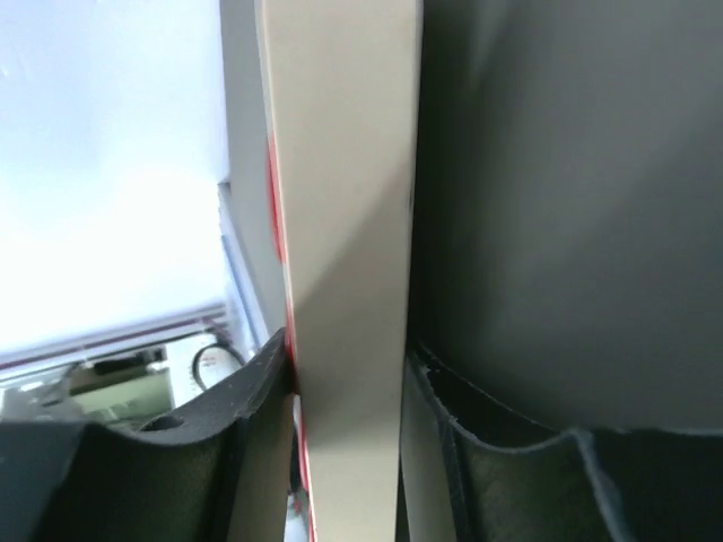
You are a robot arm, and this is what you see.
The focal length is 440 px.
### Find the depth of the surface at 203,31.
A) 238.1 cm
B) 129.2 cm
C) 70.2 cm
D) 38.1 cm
D)

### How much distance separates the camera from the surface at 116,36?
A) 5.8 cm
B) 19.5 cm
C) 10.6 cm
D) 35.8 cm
D)

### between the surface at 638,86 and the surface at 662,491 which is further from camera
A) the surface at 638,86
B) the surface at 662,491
A)

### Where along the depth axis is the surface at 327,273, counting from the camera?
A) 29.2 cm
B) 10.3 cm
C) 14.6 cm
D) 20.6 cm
B)

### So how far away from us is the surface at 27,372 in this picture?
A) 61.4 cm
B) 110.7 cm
A)

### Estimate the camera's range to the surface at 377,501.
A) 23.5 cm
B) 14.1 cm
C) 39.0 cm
B)

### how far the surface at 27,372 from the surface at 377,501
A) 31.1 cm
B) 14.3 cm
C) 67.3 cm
C)

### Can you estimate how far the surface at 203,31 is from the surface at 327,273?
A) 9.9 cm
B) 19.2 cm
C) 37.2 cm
C)

